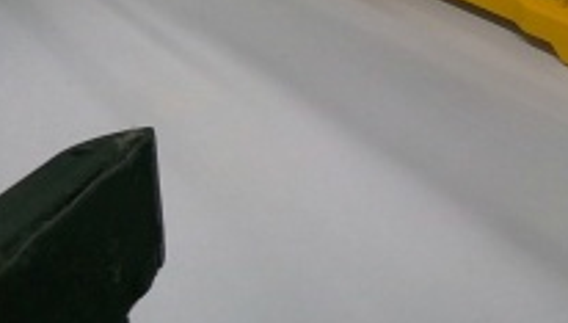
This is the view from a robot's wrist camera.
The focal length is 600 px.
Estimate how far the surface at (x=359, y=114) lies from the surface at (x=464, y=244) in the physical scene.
8.3 centimetres.
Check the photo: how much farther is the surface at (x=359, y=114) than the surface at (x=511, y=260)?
6.6 centimetres.
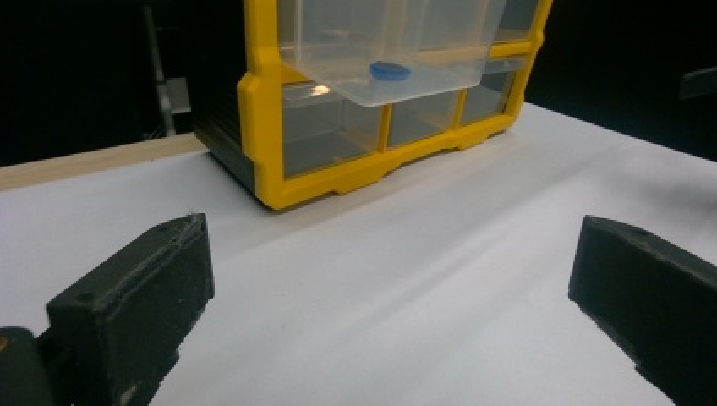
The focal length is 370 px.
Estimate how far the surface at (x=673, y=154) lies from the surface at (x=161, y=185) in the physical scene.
64.0 centimetres.
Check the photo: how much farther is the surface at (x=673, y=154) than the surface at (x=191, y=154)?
11.8 centimetres.
